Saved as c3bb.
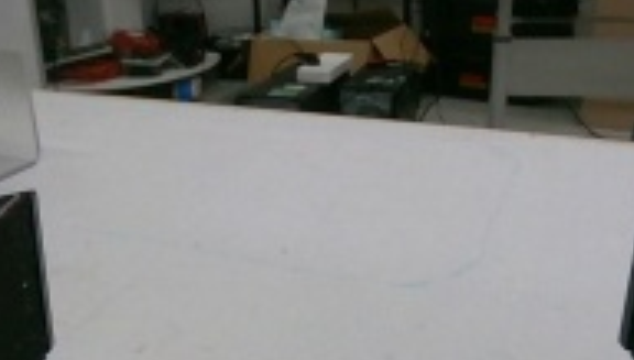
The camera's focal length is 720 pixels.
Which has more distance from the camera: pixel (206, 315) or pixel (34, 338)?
Pixel (206, 315)
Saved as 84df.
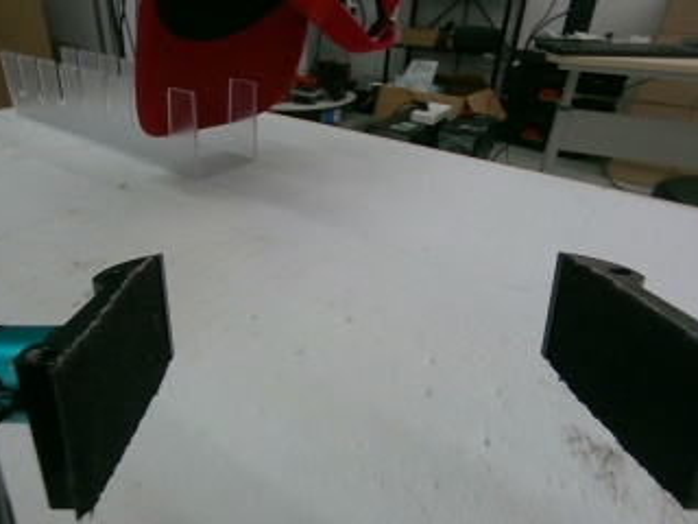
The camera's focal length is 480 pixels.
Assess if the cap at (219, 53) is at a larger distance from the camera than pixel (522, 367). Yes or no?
Yes
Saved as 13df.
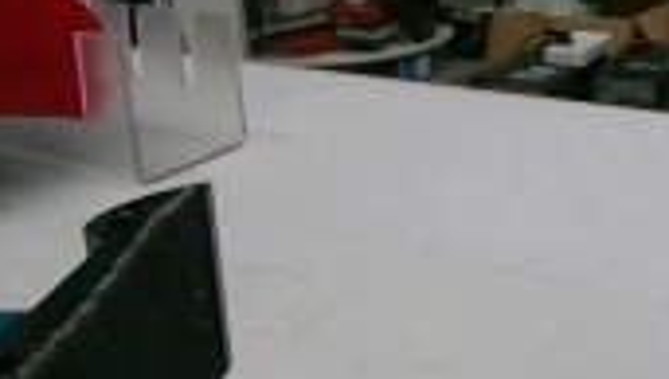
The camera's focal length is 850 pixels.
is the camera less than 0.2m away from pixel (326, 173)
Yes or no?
No
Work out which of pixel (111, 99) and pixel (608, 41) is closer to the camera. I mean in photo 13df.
Pixel (111, 99)
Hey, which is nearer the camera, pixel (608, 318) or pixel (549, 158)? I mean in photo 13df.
Pixel (608, 318)
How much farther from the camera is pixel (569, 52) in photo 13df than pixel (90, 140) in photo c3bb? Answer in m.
1.30m
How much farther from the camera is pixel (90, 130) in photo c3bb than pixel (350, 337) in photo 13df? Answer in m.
0.21m
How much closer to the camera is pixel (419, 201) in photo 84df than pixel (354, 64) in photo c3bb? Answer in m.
1.63m
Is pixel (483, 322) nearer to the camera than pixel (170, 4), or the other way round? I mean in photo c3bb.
Pixel (483, 322)
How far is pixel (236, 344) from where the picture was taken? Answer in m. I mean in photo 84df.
0.20m
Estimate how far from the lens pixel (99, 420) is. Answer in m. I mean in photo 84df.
0.07m
